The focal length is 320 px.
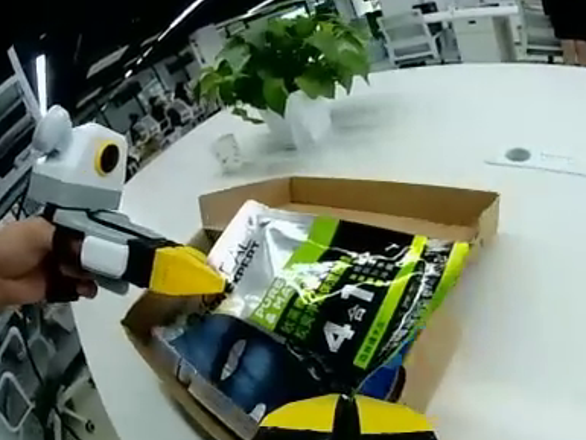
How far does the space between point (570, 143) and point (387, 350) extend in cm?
46.9

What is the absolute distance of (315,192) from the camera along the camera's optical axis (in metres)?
0.441

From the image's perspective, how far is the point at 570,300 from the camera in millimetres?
192

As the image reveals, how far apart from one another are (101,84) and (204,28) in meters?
2.312

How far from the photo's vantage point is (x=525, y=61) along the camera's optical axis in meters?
2.090

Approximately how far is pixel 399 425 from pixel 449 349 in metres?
0.182

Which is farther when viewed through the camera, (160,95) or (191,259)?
(160,95)

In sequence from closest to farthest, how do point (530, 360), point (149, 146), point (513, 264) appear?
point (530, 360) < point (513, 264) < point (149, 146)

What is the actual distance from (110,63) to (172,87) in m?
1.436

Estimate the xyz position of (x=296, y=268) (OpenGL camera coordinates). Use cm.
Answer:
(0.2, -2.7, -17.7)

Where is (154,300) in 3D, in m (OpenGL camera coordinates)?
(-0.161, -0.088, -0.338)

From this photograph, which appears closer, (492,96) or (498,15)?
(492,96)

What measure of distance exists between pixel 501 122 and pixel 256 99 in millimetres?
464

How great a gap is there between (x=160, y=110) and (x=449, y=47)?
200.65 inches

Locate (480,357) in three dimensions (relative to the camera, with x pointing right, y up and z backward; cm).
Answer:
(14.4, -10.7, -20.4)

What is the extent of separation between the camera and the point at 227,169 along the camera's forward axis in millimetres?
777

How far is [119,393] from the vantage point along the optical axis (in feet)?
1.149

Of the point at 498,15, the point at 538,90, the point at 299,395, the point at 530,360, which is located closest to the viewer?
the point at 299,395

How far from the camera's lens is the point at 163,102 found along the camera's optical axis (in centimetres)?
564.9

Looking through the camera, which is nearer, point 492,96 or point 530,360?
point 530,360

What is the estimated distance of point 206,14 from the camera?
5.426 meters

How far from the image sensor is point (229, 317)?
186 mm

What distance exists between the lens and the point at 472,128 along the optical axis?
48.4cm
